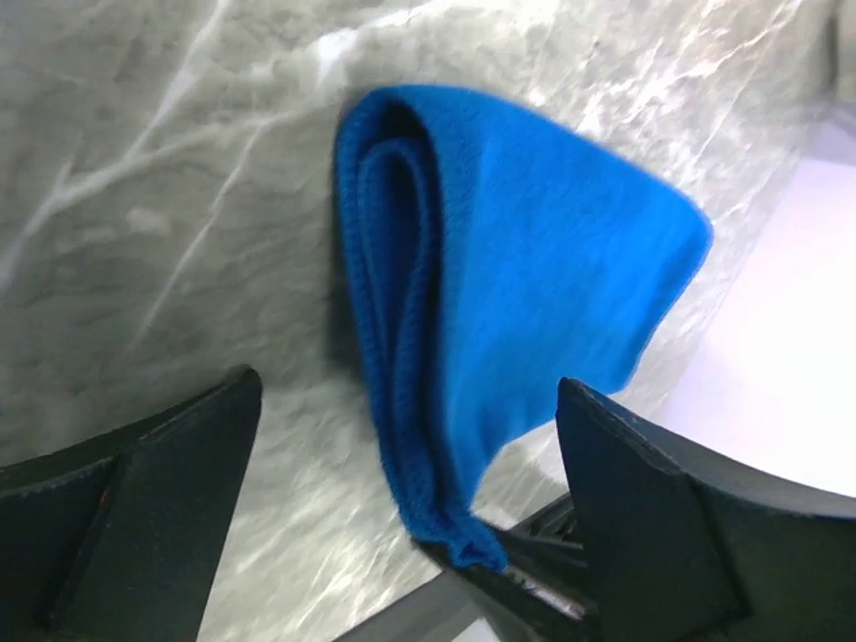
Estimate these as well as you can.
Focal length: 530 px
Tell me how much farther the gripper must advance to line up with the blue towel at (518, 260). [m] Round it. 0.07 m
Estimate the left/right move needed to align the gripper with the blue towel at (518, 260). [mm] Right 40 mm
